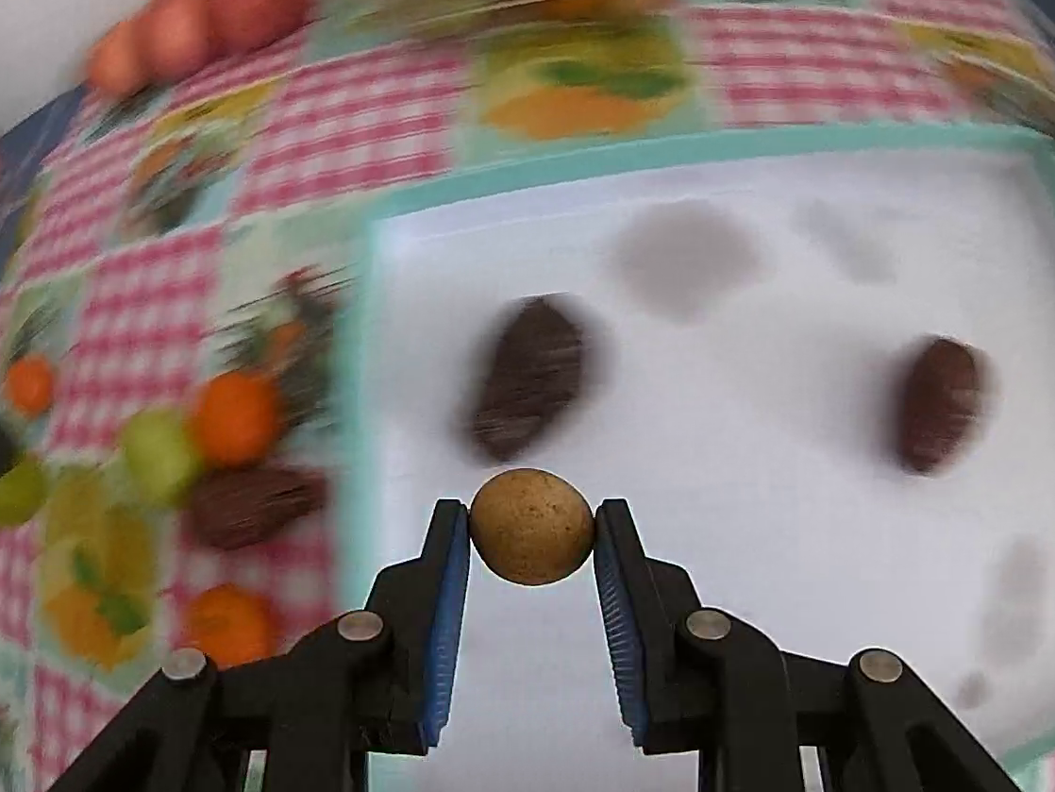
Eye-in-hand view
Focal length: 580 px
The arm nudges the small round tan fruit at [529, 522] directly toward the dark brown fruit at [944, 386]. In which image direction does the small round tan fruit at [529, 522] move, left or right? right
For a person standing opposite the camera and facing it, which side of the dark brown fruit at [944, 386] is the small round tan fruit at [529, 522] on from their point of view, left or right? right
